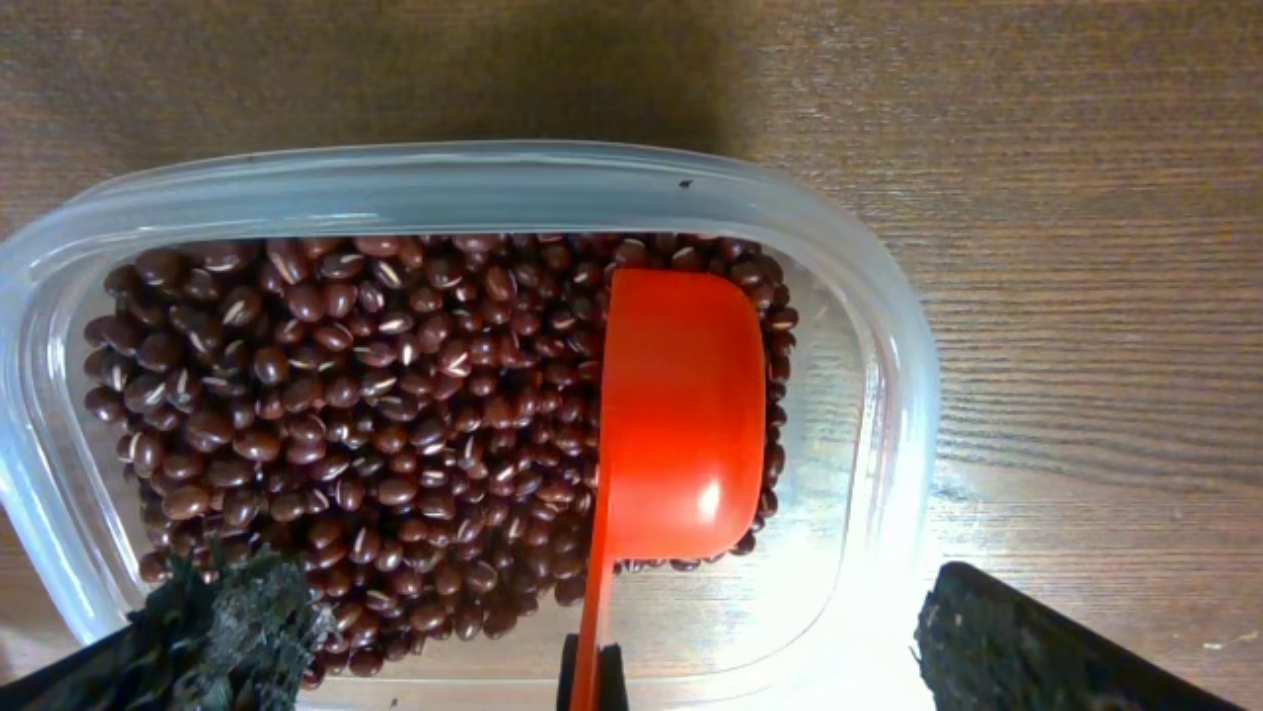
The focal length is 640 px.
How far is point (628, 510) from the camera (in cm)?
11.4
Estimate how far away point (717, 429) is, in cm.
11.1
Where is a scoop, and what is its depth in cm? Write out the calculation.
Location: (681, 376)
Opposite edges: (598, 488), (756, 503)
Size in the image = sqrt((756 - 598)^2 + (503 - 488)^2) = 159 px
True size: about 2.9 cm
Distance from the camera = focal length * true size / size in the image = 640 * 2.9 / 159 = 11.7 cm
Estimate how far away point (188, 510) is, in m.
0.12
